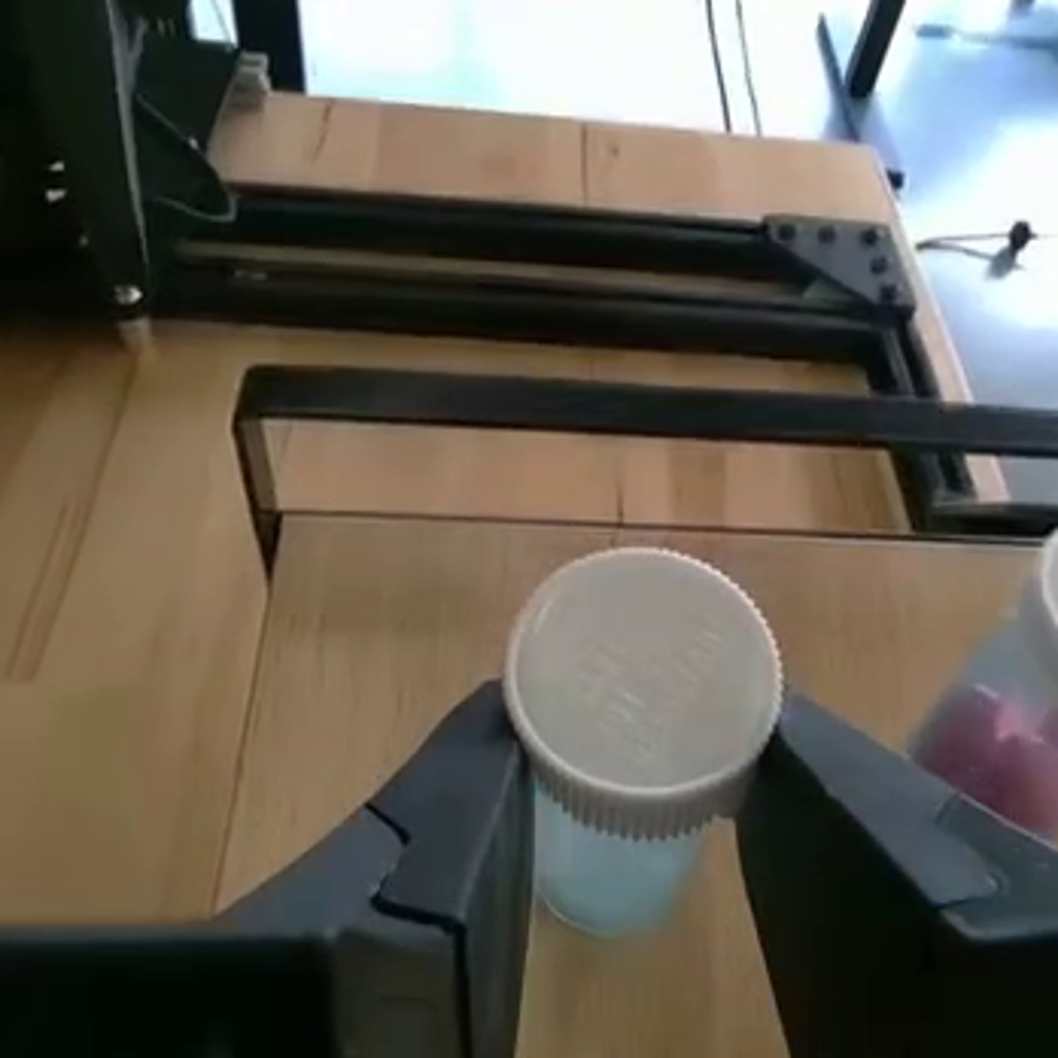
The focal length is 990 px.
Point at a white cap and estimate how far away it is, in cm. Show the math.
Location: (643, 667)
Edge pixels: (643, 548), (643, 837)
Size in the image = 837 - 548 = 289 px
True size: about 2.8 cm
Depth = focal length * true size / size in the image = 990 * 2.8 / 289 = 9.6 cm
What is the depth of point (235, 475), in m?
0.36
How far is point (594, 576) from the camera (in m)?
0.10
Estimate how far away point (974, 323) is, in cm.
183.7
